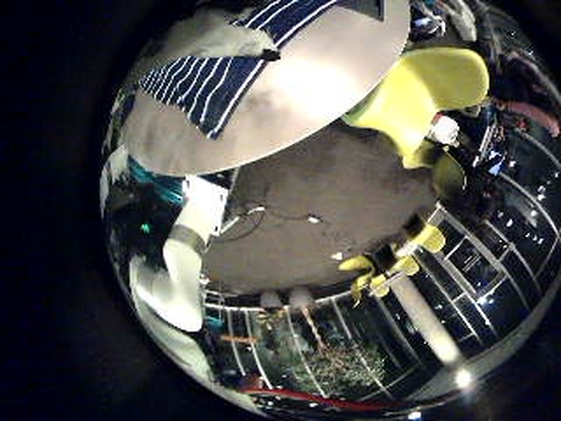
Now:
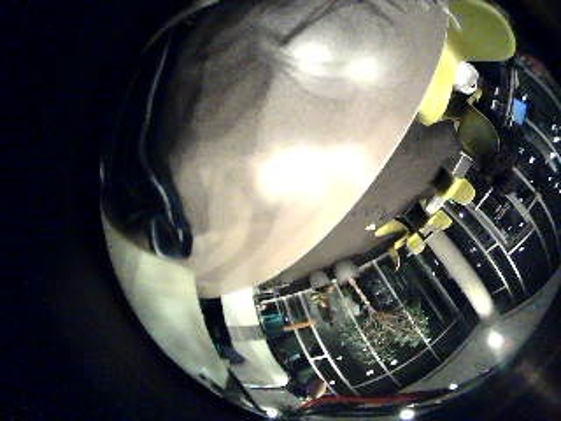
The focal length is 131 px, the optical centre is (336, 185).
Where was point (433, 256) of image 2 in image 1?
[396, 302]
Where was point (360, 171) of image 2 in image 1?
[341, 99]
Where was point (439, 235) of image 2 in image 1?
[404, 281]
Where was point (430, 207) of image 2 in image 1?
[399, 252]
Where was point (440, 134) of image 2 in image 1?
[418, 181]
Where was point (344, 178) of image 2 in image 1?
[336, 98]
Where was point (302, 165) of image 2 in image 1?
[327, 85]
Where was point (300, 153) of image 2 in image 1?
[328, 82]
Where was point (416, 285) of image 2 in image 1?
[374, 330]
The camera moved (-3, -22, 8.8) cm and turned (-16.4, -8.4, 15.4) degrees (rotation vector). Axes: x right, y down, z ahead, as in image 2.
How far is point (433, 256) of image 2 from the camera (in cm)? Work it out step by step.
Match in image 1: (396, 302)
Lens distortion: too large to triangulate
Depth by eye ≈ 372.6 cm
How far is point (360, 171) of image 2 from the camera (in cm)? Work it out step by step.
Match in image 1: (341, 99)
Lens distortion: too large to triangulate
Depth by eye ≈ 8.6 cm
